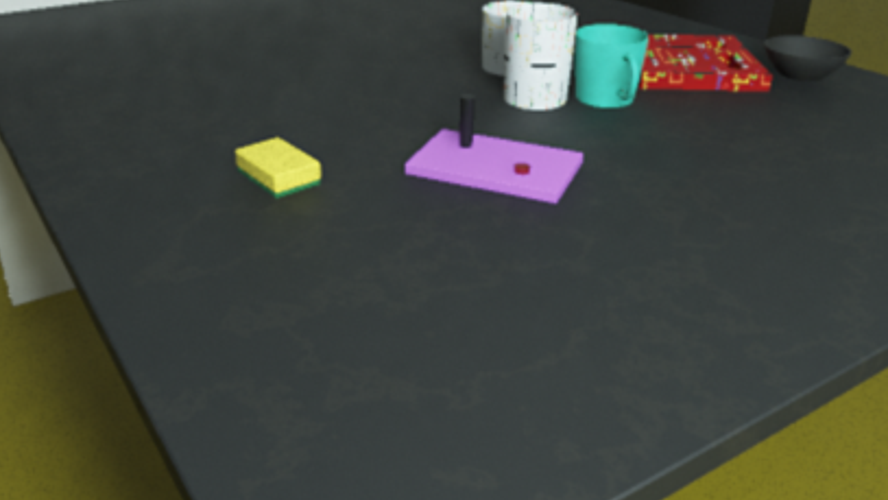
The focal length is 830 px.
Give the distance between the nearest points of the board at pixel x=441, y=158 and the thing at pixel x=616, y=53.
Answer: Approx. 173 mm.
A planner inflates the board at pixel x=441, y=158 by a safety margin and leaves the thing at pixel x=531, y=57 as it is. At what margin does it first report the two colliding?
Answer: Approx. 147 mm.
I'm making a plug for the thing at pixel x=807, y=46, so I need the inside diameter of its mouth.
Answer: Approx. 115 mm.
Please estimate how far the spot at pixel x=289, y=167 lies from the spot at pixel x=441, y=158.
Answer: Approx. 184 mm.
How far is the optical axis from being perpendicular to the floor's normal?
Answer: Approx. 31 degrees.
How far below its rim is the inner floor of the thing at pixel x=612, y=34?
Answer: Approx. 88 mm.
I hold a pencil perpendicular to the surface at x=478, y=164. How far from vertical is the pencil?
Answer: Approx. 0 degrees.
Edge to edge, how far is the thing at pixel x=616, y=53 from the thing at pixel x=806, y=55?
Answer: Approx. 232 mm.
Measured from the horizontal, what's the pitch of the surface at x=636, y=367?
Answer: Approx. 0 degrees.
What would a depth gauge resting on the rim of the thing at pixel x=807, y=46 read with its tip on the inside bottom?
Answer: Approx. 38 mm.
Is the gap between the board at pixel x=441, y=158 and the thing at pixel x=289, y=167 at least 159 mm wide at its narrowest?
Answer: Nope.
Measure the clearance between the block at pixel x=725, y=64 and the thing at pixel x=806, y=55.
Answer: Approx. 18 mm.
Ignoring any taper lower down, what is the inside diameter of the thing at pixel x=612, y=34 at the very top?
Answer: Approx. 95 mm.
